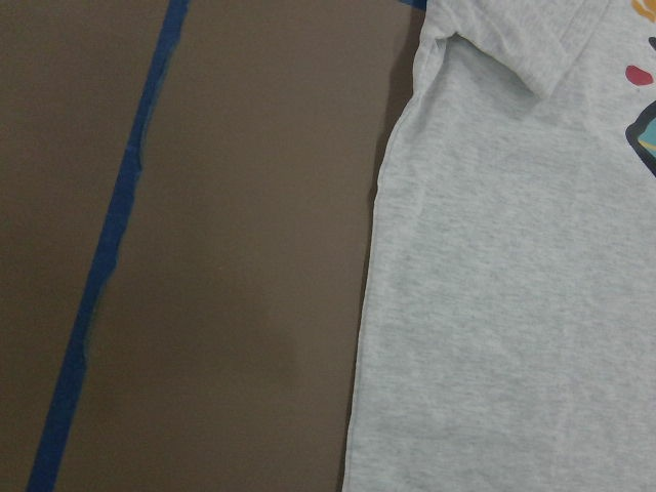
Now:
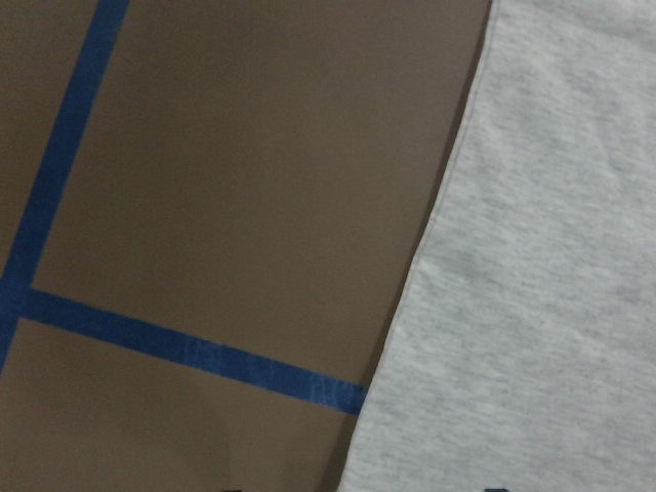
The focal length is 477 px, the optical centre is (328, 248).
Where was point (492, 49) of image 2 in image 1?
[350, 478]
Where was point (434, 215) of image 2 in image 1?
out of view
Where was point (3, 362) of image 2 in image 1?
out of view
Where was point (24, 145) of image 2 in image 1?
out of view
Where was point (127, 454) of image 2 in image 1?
out of view
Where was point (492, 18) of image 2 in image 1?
[348, 452]
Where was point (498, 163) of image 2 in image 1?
out of view
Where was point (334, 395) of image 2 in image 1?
out of view
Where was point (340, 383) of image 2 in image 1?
out of view
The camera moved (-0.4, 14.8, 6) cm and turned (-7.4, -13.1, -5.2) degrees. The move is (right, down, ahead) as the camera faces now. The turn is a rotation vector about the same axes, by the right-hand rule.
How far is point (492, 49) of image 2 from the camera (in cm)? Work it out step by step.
Same point in image 1: (350, 478)
Lens distortion: small
With the camera's turn undone = (350, 478) rotated by (7.4, 13.1, 5.2) degrees = (440, 418)
Shift in y = 418 - 49 = 369 px
Pixels from centre = 418 - 248 = 170 px
Depth = (focal length * move down - pixels from centre * move ahead) / shift = (477 * 14.8 - 170 * 6) / 369 = (7059.6 - 1020) / 369 = 6039.6 / 369 = 16.4 cm
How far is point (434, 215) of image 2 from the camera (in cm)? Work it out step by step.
Same point in image 1: out of view, so can't triangulate
Depth by eye: about 16.1 cm
